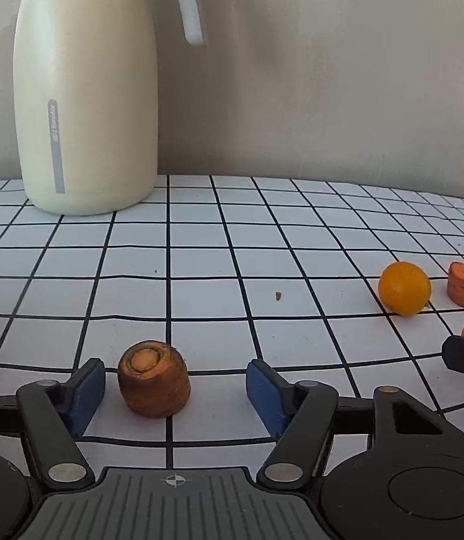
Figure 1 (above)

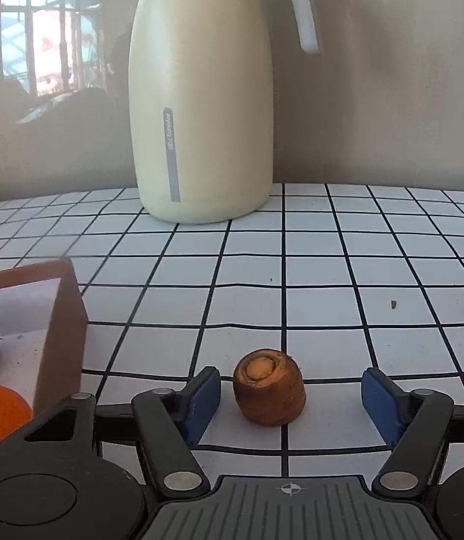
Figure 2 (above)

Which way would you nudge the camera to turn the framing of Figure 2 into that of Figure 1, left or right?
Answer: right
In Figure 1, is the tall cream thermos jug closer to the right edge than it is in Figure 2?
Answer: no
